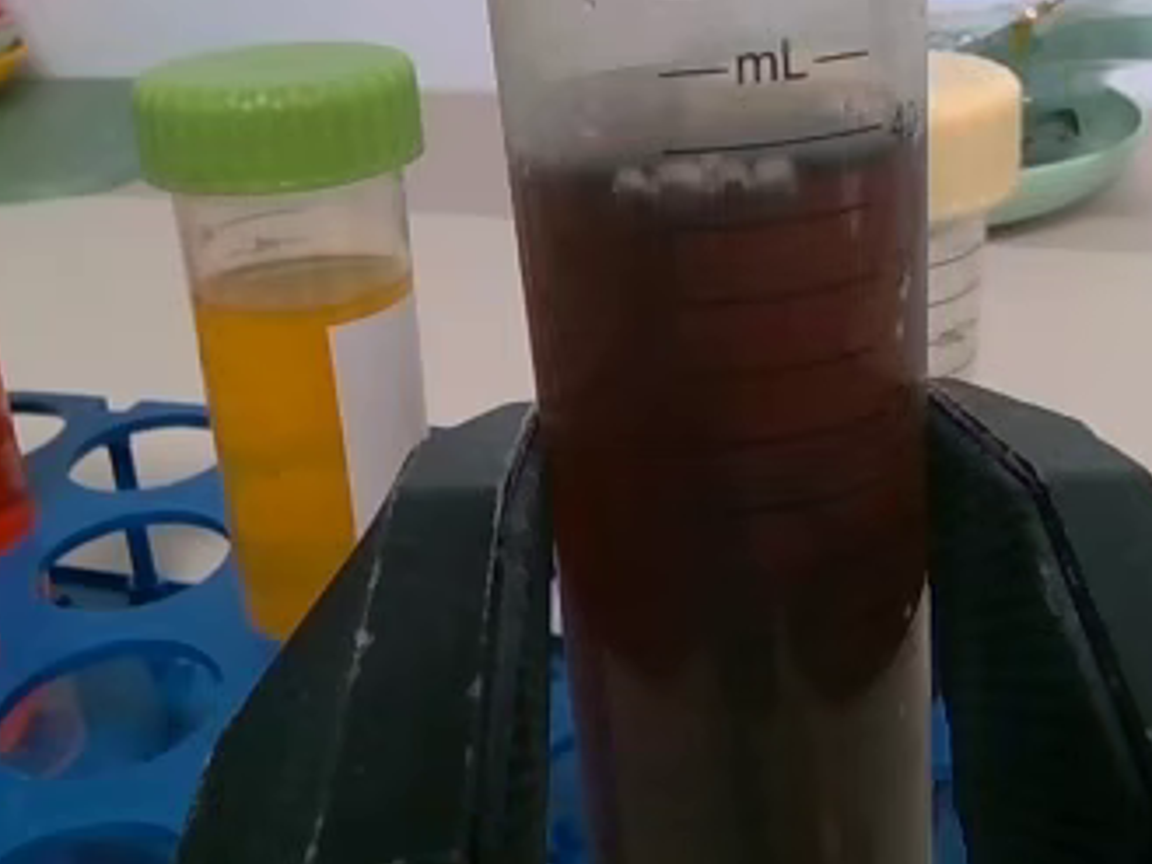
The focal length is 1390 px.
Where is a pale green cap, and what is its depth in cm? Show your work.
Position in the image: (253, 117)
Opposite edges: (139, 132), (418, 104)
Size in pixels = sqrt((418 - 139)^2 + (132 - 104)^2) = 280 px
True size: about 3.4 cm
Distance = focal length * true size / size in pixels = 1390 * 3.4 / 280 = 16.9 cm
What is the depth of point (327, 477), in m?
0.181
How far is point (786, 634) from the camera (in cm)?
8.8
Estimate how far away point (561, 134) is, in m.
0.084
